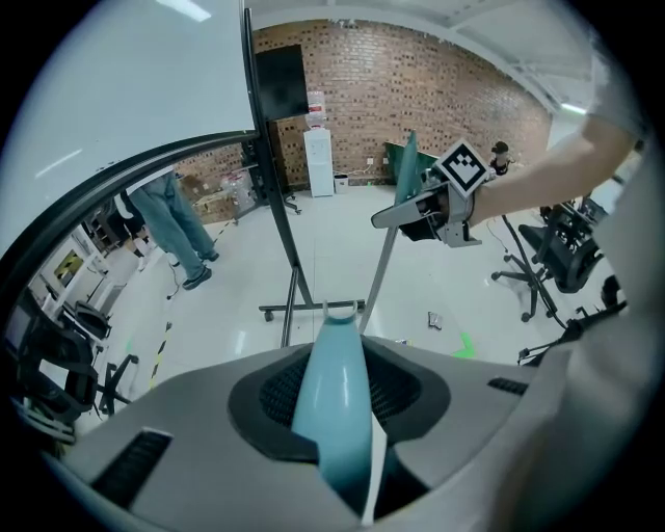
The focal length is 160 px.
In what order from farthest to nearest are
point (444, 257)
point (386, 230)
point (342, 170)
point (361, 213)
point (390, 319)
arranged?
1. point (342, 170)
2. point (361, 213)
3. point (386, 230)
4. point (444, 257)
5. point (390, 319)

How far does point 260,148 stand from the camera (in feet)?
0.94

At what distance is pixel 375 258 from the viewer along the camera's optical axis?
1.10 metres

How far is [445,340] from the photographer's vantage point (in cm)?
64.4

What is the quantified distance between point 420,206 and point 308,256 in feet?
3.31

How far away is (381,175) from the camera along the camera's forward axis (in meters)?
2.10

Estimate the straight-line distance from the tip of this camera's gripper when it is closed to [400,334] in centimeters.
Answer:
74.2

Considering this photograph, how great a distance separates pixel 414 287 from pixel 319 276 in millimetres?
601

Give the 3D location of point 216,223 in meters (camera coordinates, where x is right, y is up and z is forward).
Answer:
(-1.490, 0.499, 1.694)

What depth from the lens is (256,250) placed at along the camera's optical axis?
123.8 cm

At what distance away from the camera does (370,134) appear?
5.571 ft

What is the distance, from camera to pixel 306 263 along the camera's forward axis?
3.627 ft

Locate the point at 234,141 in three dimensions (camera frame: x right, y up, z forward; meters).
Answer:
(-0.156, 0.191, 0.184)

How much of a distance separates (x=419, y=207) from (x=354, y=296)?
73.7 centimetres

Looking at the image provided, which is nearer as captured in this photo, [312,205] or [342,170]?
[312,205]

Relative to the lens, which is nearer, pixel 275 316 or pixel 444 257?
pixel 275 316

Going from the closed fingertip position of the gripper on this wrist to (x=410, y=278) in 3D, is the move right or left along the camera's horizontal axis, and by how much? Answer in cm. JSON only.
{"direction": "right", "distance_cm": 49.0}

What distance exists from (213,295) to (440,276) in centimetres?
156.0

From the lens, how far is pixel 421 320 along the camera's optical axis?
0.74 metres

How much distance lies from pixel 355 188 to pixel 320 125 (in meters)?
0.97

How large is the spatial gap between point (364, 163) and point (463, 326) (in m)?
2.22

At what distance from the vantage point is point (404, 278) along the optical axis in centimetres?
94.5

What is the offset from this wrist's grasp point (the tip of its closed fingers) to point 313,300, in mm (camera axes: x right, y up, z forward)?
(-124, -167, 776)

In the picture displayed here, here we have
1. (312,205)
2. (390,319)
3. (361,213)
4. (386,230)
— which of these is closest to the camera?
(390,319)

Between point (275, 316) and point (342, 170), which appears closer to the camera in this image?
point (275, 316)

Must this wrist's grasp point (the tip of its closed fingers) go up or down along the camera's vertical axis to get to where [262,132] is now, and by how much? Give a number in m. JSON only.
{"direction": "up", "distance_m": 0.337}

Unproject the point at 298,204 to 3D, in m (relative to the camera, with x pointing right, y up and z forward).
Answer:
(-0.430, 0.733, 1.851)
